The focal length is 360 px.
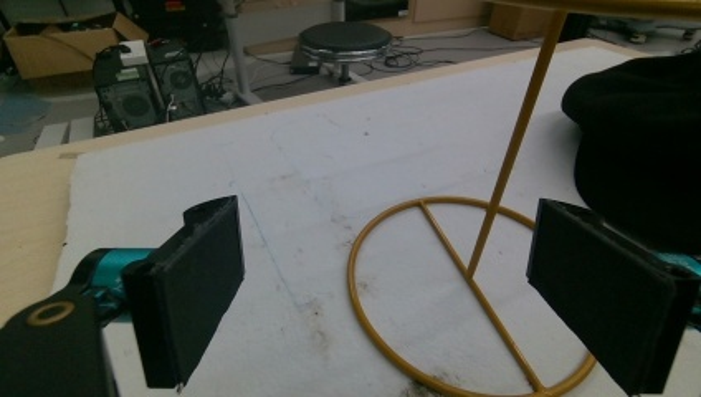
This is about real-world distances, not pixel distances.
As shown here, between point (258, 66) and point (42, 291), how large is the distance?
2.257 m

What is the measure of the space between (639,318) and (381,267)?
179 millimetres

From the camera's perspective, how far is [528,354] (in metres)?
0.192

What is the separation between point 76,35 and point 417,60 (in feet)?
6.589

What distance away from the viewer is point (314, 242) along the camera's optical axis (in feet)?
0.840

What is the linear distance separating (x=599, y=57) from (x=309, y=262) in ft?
2.094

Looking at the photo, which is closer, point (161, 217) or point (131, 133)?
point (161, 217)

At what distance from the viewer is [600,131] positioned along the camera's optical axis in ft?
0.996

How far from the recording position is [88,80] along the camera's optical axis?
2.084 meters

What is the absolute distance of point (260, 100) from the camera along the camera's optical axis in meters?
1.761

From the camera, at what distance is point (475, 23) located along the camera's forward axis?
2.985 m

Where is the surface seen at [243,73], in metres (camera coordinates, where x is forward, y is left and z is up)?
(1.759, 0.517, 0.610)

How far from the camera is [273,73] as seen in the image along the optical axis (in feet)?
7.193

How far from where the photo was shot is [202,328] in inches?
3.00

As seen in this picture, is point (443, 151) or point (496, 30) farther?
point (496, 30)

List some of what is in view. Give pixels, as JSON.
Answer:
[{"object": "base ring", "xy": [462, 290]}]

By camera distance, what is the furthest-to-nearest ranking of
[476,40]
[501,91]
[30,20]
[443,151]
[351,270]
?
[476,40] → [30,20] → [501,91] → [443,151] → [351,270]

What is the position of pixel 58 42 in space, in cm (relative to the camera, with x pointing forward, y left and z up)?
(190.9, 155.9, 83.4)
